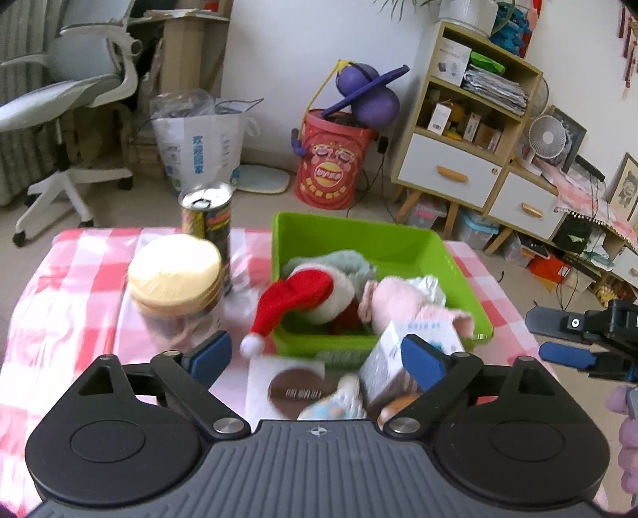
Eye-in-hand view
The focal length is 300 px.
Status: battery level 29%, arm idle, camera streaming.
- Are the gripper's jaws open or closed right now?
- They are open.
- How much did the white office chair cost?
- I can't tell the chair's price from the photo.
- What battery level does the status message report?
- The status message reports a battery level of 29%.
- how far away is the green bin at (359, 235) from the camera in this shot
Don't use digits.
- Four hundred sixteen millimetres
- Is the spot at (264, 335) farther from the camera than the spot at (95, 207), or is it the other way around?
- The spot at (95, 207)
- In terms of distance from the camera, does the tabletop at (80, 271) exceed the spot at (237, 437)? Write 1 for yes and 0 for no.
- 1
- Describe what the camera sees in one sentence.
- A black gripper with blue pads faces a table with a pink-and-white checked cloth, holding a green bin of soft toys, a jar and a can, with a white chair, a red bucket and a wooden cabinet behind.
